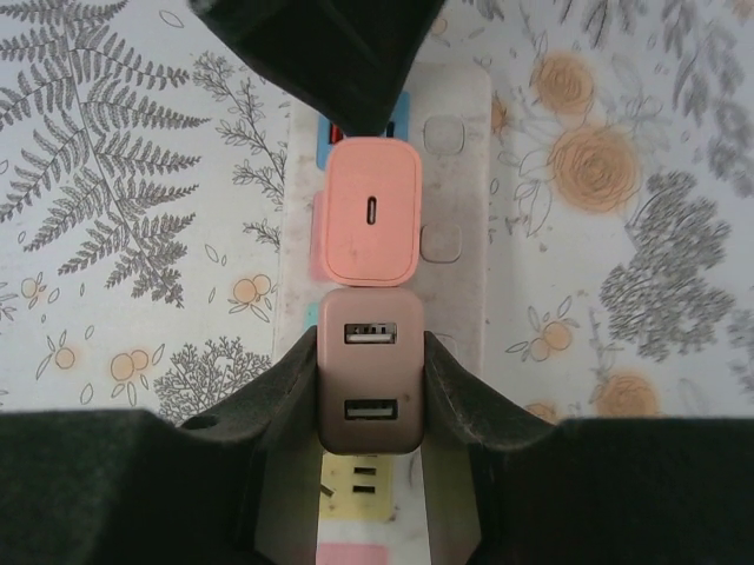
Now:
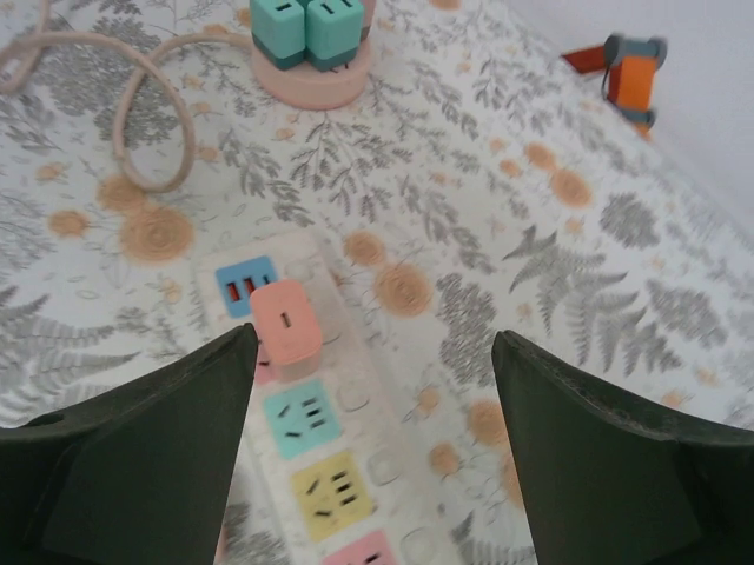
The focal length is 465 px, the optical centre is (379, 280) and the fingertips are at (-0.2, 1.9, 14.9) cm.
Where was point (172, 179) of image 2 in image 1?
out of view
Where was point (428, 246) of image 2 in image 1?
[665, 116]
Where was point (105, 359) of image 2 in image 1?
[166, 114]
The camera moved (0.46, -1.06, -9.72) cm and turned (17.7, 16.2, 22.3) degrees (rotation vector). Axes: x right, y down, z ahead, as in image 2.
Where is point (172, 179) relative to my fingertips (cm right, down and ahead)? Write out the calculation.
In image 1: out of view, so can't triangulate
Estimated depth ~ 31.3 cm
Right of the camera = (x - centre x) * depth / focal length = (172 - 379) * 31.3 / 465 = -13.9 cm
Down from the camera = (y - centre y) * depth / focal length = (179 - 280) * 31.3 / 465 = -6.8 cm
Offset = (right, down, depth) - fingertips = (-13.9, -6.8, 31.3) - (-0.2, 1.9, 14.9) = (-13.7, -8.7, 16.4) cm
Between the fingers? no
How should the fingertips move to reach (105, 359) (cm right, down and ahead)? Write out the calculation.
In image 1: (166, 114)
Lens distortion: small
With the camera's turn undone = (166, 114) rotated by (-17.7, -16.2, -22.3) degrees = (-38, 379)
Disparity in x = -38 - 105 = -143 px
Pixels from centre = -38 - 379 = -417 px
Depth = (focal length * move right - pixels from centre * move ahead) / disparity = (465 * 0.46 - (-417) * (-9.72)) / (-143) = (213.9 - 4053.24) / (-143) = -3839.34 / (-143) = 26.8 cm
Right of the camera ~ -15.9 cm
Down from the camera ~ 4.6 cm
Offset = (right, down, depth) - fingertips = (-15.9, 4.6, 26.8) - (-0.2, 1.9, 14.9) = (-15.7, 2.7, 11.9) cm
Between the fingers? no
